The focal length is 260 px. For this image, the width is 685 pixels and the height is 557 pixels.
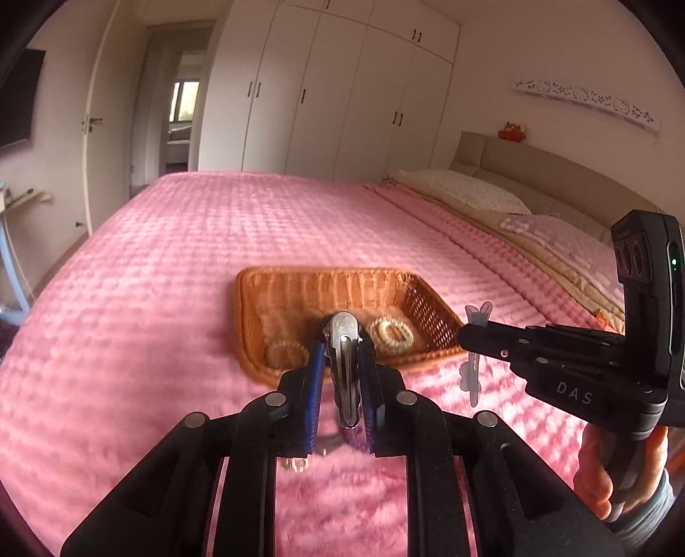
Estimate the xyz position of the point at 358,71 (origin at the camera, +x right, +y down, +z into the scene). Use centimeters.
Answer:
(13.5, -174.3, 165.2)

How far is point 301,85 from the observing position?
1.597 meters

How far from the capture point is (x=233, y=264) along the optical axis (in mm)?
454

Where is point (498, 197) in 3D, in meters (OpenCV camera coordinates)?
(0.774, -0.425, 1.091)

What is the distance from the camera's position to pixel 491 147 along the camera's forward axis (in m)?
1.465

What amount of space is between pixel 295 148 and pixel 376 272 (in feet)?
6.084

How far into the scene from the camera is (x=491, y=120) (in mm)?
1572

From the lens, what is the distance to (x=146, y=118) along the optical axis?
2.284m

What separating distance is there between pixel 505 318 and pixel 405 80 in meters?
2.291

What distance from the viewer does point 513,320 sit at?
1.668ft

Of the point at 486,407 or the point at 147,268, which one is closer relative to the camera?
the point at 486,407

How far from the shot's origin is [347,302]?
16.24 inches

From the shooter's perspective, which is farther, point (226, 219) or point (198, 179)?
point (198, 179)

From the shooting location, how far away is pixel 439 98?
197.3cm

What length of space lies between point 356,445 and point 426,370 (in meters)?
0.157

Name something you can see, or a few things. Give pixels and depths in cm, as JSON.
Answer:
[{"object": "silver metal hair clip", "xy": [345, 364], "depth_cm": 11.5}, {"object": "pink bedspread", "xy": [150, 300], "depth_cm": 31.8}]

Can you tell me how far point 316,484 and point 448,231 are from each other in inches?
38.39

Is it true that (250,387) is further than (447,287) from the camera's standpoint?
No
